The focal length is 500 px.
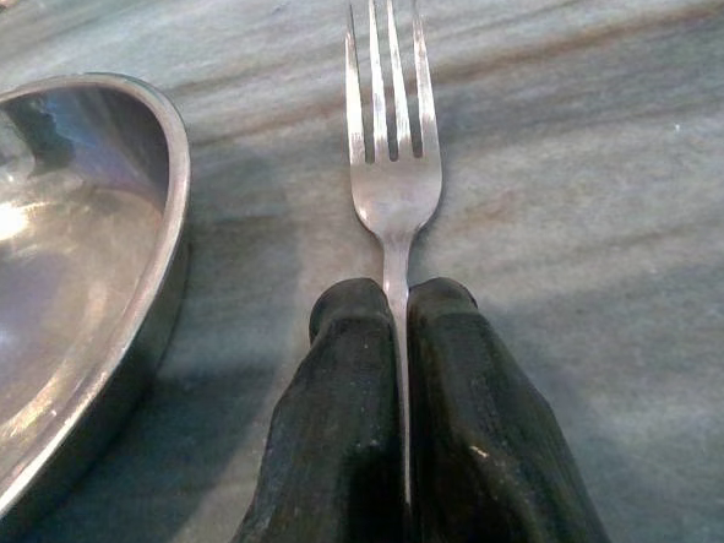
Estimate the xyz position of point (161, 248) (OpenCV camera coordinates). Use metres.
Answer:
(-0.038, -0.004, 0.093)

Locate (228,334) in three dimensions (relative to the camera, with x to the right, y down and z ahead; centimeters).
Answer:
(-3.0, 1.4, 10.9)

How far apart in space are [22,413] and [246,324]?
5.8 centimetres

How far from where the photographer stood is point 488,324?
0.290 feet

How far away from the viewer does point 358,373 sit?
0.068 m

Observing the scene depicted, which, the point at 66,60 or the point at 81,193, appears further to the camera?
the point at 66,60

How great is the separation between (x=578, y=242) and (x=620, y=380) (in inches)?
1.18

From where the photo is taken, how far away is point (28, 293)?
138 millimetres

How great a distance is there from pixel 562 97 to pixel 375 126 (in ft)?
0.162

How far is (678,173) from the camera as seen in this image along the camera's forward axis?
0.104 meters

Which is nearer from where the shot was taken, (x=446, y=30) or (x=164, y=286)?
(x=164, y=286)

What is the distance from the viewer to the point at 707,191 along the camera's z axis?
0.099 m

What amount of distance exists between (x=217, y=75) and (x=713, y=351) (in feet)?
0.557

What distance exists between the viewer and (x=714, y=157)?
0.104 m

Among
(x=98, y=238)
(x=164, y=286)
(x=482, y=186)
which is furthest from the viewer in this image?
(x=98, y=238)

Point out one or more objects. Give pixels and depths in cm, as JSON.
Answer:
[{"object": "fork", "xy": [388, 170], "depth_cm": 12.9}]

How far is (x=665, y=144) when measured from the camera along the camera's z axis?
109 millimetres

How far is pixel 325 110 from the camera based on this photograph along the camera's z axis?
14.8 centimetres
